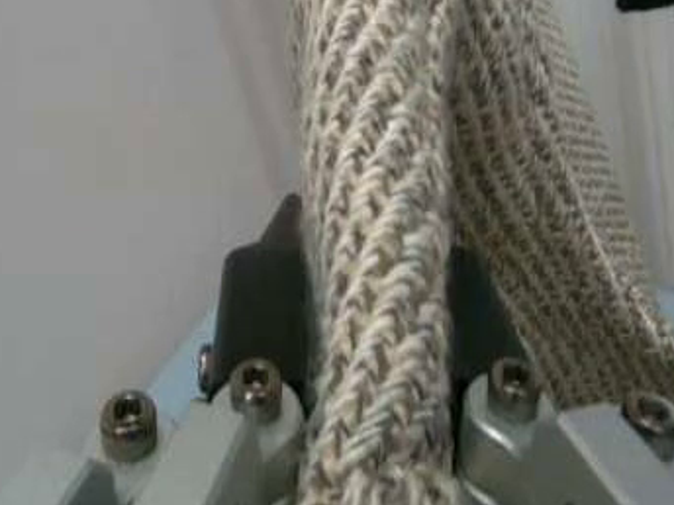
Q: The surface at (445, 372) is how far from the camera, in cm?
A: Roughly 10.6cm from the viewpoint.
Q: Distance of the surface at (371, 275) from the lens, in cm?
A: Close to 10.9cm.
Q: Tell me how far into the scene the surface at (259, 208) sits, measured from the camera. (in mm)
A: Somewhere near 845mm.
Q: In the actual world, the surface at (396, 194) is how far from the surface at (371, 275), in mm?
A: Close to 12mm.
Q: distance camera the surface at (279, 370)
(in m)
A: 0.105m, roughly.
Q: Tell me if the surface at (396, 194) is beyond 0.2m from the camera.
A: No.
